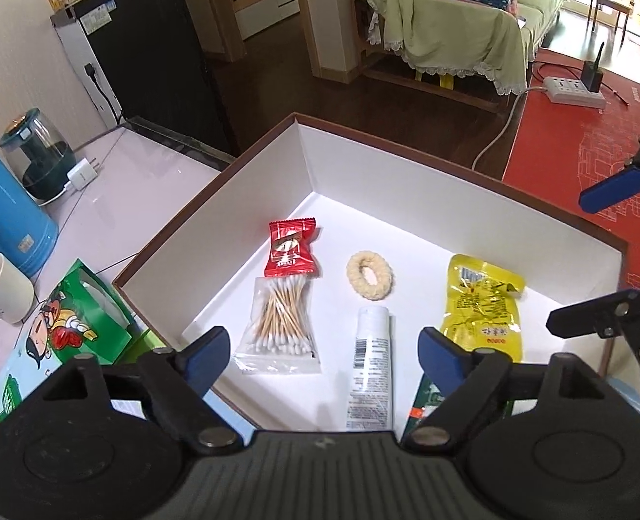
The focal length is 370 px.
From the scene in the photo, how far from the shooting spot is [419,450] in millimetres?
59

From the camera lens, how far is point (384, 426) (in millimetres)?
272

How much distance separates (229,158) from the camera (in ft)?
1.725

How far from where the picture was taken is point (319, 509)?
0.045 m

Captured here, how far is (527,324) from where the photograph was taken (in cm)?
30.5

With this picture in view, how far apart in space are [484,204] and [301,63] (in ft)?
7.676

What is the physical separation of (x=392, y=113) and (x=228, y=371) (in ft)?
5.680

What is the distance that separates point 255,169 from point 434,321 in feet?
0.738

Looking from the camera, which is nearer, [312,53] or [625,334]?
[625,334]

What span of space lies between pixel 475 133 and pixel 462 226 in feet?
5.007

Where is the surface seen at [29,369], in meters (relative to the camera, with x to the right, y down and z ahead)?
(-0.326, 0.128, 0.299)

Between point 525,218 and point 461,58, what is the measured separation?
1621mm

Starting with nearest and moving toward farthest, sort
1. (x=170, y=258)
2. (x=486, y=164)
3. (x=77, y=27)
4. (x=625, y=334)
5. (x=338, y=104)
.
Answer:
1. (x=625, y=334)
2. (x=170, y=258)
3. (x=77, y=27)
4. (x=486, y=164)
5. (x=338, y=104)

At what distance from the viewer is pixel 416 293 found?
13.67 inches

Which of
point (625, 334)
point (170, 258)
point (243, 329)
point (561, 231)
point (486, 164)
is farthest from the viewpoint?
point (486, 164)

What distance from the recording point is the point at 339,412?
0.968 feet

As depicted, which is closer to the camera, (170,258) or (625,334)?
(625,334)

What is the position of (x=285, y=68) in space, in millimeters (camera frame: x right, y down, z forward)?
(-236, -1287, 2209)

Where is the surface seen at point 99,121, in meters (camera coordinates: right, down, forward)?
(-0.741, -0.456, 0.994)

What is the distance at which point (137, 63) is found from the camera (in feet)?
2.418

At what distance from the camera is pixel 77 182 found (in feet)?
1.772

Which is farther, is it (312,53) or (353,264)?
(312,53)

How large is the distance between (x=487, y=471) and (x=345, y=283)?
31.7 cm
